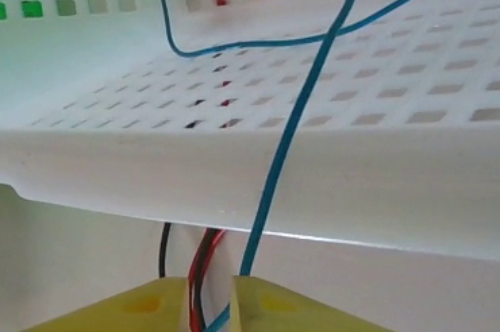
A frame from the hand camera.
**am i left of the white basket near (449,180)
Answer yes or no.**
yes

